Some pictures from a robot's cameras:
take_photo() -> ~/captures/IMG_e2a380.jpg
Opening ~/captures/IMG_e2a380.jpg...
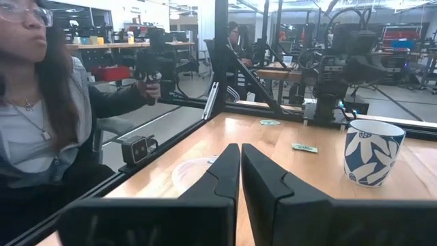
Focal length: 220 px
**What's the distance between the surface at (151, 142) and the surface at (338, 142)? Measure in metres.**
0.481 m

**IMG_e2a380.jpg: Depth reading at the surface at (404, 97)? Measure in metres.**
4.532 m

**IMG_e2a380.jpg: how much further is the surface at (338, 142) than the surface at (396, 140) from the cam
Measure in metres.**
0.232 m

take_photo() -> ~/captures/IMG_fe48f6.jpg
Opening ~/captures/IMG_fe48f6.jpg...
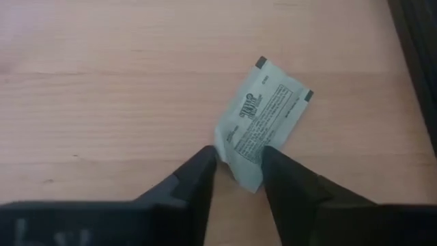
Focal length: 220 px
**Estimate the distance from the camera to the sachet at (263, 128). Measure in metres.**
0.110 m

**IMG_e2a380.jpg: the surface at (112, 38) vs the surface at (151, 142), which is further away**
The surface at (112, 38)

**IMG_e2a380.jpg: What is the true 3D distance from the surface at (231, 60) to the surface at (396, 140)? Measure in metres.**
0.550 m

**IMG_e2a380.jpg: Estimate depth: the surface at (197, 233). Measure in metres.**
0.035 m

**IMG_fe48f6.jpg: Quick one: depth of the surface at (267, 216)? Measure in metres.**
0.100 m

